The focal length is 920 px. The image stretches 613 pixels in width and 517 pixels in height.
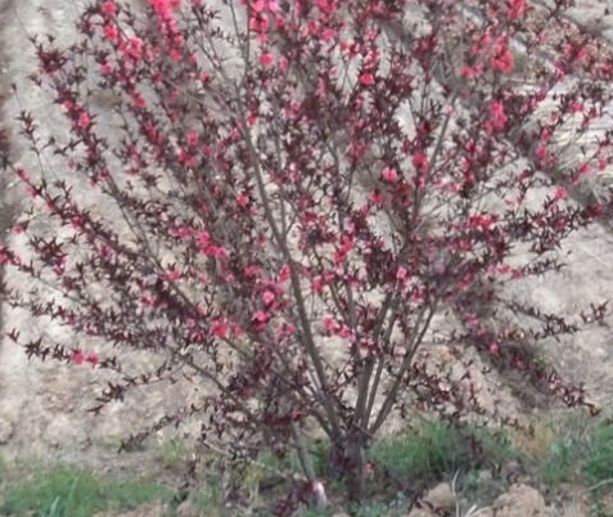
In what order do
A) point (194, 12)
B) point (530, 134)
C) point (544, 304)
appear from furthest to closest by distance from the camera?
point (544, 304)
point (530, 134)
point (194, 12)

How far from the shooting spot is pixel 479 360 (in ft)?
23.4

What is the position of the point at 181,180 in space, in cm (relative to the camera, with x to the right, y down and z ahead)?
(-59, -37, 435)

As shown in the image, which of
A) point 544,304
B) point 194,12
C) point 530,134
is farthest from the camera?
point 544,304

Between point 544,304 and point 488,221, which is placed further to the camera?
point 544,304

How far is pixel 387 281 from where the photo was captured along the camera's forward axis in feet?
13.0

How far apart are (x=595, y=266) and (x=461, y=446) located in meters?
3.15

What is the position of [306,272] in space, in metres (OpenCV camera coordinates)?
(0.00, 0.06, 4.13)

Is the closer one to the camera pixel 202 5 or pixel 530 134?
pixel 202 5

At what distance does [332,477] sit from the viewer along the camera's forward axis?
194 inches

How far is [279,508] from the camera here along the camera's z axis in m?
4.25

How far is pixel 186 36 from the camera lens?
4.22 metres

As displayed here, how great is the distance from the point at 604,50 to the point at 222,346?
3.58 m

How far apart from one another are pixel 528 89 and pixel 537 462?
1851 millimetres

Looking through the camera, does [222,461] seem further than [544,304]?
No

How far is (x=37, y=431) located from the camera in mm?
6930

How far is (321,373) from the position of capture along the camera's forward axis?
443cm

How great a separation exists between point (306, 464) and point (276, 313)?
93 cm

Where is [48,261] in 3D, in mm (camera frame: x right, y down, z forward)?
(-1168, 14, 4168)

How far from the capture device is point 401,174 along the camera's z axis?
13.3 ft

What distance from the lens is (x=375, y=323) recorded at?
169 inches

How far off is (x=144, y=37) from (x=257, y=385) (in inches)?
70.4

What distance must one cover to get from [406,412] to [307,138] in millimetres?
1954
